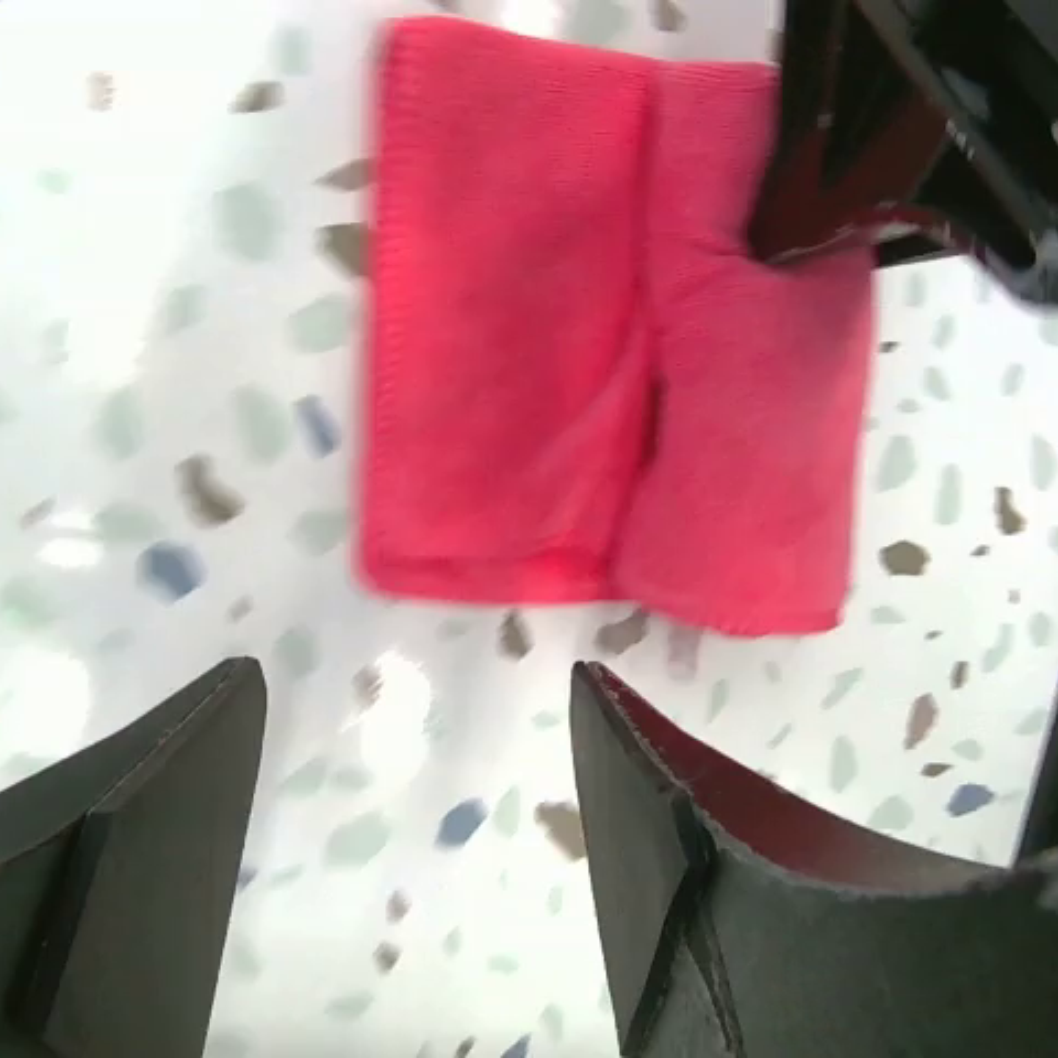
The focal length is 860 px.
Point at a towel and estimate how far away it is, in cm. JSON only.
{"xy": [580, 331], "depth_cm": 23.8}
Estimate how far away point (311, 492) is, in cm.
23.2
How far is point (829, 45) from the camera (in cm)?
17.6
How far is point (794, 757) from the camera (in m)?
0.293
